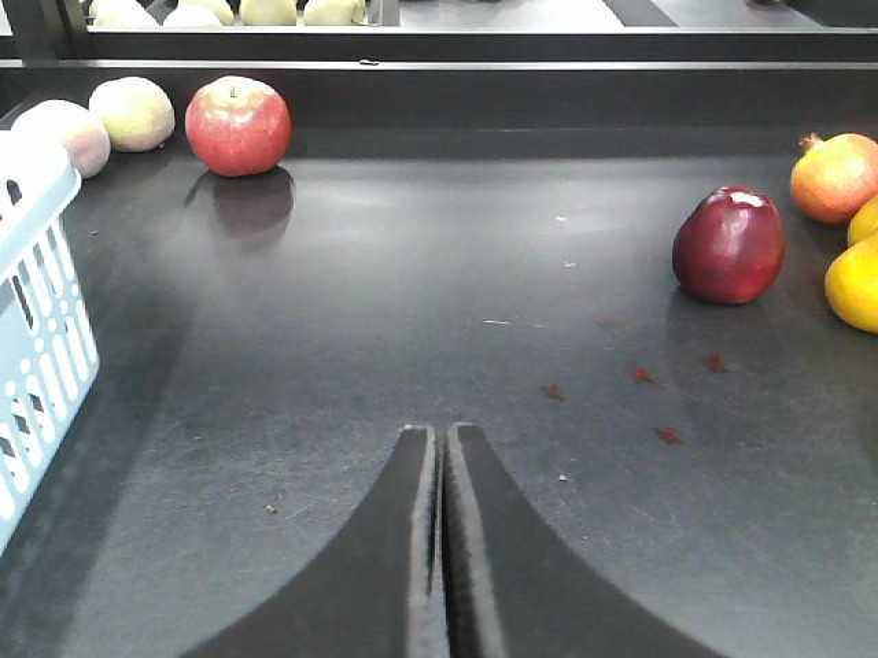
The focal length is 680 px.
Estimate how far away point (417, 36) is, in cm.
85.2
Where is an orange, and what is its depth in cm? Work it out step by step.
Location: (833, 178)
Endpoints: (834, 136), (834, 224)
Apparent span = 224 - 136 = 88 px
True span ≈ 7.7 cm
Depth = focal length × true span / apparent span = 680 × 7.7 / 88 = 59.5 cm
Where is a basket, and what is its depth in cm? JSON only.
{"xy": [47, 342], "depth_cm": 38.2}
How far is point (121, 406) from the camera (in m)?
0.441
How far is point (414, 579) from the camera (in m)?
0.073
